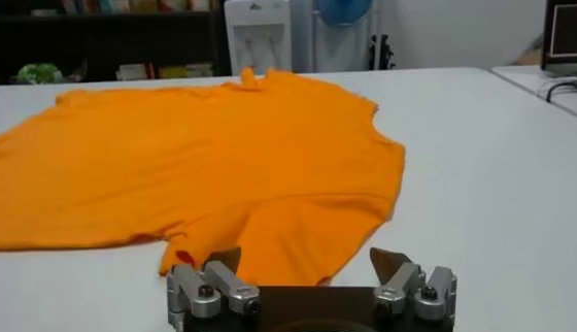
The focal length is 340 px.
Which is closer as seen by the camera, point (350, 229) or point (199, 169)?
point (350, 229)

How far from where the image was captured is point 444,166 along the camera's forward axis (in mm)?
369

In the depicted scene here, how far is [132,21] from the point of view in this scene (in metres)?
1.912

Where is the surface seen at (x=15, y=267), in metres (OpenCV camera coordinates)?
(-0.212, 0.079, 0.258)

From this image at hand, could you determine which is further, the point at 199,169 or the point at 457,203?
the point at 199,169

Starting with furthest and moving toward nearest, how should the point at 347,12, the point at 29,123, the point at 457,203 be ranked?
1. the point at 347,12
2. the point at 29,123
3. the point at 457,203

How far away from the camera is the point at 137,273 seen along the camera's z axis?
0.248 meters

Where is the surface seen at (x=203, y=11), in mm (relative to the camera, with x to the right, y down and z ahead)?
(-409, -739, 1648)

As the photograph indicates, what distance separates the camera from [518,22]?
195.0 centimetres

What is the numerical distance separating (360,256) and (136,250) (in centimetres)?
17.9

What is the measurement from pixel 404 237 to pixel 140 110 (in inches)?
17.51

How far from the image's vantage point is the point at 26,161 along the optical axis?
1.332 ft

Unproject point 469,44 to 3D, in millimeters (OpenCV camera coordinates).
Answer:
(1067, -712, 2006)

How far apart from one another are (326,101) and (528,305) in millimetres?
386

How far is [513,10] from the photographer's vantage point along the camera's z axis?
1.921 m

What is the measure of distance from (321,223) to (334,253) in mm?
33

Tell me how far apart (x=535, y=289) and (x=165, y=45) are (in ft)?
6.924

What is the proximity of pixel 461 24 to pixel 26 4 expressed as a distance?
2442 millimetres

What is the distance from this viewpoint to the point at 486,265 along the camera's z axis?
245mm

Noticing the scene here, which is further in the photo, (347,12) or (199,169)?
(347,12)

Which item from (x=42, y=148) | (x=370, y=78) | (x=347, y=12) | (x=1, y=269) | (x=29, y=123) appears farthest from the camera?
(x=347, y=12)

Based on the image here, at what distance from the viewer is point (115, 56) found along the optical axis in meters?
2.000

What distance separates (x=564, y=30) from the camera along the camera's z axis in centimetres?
61.8
